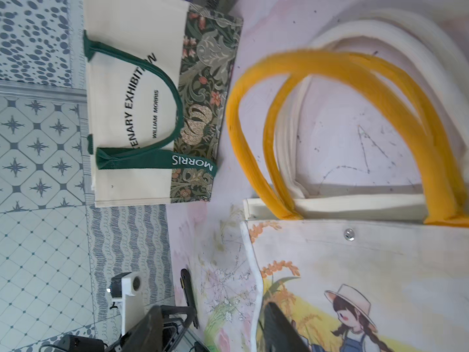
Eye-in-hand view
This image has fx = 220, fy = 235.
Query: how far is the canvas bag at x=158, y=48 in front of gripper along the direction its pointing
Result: It's 0.359 m.
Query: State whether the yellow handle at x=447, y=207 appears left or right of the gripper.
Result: That's right.
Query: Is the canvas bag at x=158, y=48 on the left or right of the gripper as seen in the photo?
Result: Confirmed: left.
